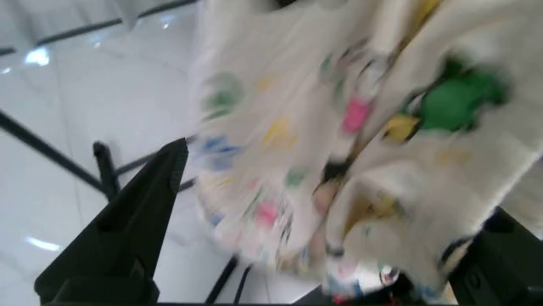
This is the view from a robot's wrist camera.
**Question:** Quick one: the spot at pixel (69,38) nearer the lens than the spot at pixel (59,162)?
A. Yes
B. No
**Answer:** B

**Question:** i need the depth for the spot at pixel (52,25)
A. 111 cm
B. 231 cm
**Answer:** A

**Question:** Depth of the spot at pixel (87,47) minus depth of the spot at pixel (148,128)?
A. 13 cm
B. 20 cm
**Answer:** B

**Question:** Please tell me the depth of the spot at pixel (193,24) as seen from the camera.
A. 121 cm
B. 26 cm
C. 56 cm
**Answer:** A

